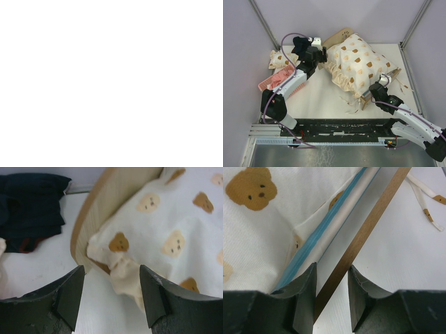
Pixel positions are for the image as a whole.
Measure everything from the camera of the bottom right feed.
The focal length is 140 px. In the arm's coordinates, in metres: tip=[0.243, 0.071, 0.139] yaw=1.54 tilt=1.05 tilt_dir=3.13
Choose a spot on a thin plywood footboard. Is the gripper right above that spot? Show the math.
Thin plywood footboard: at (372, 226)
Going straight down, the gripper lands at: (335, 269)
Offset right in the image ≈ 0.042 m
Offset up in the image ≈ 0.039 m
Image right, in the arm's axes = (cos(yaw), sin(yaw)) = (cos(1.54), sin(1.54)) = (0.031, 1.000)
Image up, in the arm's axes = (-sin(yaw), cos(yaw)) = (-1.000, 0.031)
Move = offset right × image right + offset up × image up = 0.042 × (0.031, 1.000) + 0.039 × (-1.000, 0.031) = (-0.038, 0.043) m
Target = tip + move = (0.243, 0.071) + (-0.038, 0.043) = (0.205, 0.114) m
Distance to move = √((-0.038)² + 0.043²) = 0.057 m
Lined up (within 0.02 m)? 0.057 ≥ 0.02, so no
